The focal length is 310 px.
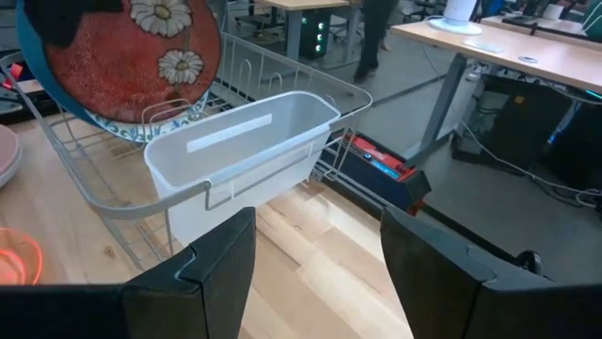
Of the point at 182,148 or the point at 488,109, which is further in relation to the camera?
the point at 488,109

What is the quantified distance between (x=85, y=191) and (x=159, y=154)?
0.06 meters

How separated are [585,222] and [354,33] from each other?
8.356ft

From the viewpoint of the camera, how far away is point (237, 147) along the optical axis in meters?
0.32

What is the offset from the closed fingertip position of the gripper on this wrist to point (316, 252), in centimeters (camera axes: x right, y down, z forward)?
(0.9, 8.1, 24.7)

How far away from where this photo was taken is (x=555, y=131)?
1.80 meters

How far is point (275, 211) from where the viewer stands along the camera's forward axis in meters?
0.40

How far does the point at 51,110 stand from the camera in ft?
1.77

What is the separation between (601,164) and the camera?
5.795 feet

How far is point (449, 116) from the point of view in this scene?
2.06 m

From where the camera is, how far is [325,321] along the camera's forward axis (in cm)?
29.1

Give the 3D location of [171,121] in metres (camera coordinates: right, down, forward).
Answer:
(-0.205, -0.071, 0.490)

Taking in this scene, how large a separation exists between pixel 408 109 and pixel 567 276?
5.281ft

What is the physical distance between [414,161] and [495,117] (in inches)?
21.46

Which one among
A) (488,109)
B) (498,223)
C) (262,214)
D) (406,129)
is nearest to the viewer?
(262,214)

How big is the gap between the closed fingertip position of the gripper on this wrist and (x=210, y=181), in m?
0.14

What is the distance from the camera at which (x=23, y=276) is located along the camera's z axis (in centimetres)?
30.0

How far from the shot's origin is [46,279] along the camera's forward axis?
0.988 feet

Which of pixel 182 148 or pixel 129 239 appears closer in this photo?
pixel 182 148

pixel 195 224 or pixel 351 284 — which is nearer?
pixel 195 224

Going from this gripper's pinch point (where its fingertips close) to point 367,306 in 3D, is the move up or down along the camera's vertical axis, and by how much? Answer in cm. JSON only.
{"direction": "down", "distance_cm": 12.2}

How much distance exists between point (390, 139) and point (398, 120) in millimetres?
339

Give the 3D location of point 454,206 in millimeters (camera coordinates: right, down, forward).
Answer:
(858, 222, 1687)

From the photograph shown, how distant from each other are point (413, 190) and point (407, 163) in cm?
14.0

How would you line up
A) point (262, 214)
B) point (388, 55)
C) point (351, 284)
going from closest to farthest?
point (351, 284) → point (262, 214) → point (388, 55)

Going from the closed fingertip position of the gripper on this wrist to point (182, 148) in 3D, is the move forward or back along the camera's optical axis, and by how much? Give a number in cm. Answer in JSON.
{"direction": "forward", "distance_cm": 15.6}

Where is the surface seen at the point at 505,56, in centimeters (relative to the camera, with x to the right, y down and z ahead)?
(92.2, -49.4, 135.7)
